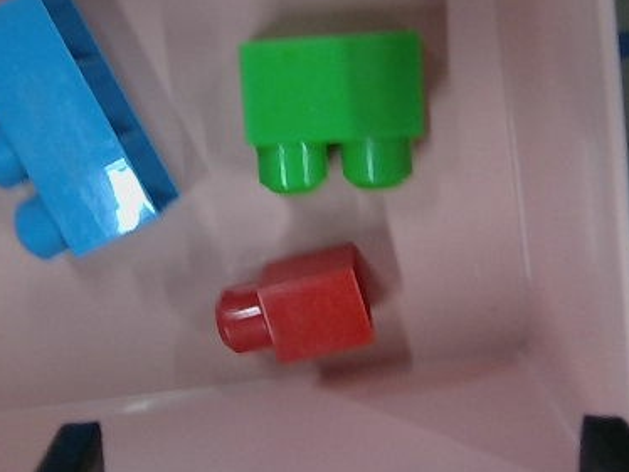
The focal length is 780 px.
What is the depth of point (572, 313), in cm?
26.1
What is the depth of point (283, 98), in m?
0.275
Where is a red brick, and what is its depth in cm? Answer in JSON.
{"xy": [298, 306], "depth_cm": 29.3}
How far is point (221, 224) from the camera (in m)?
0.319
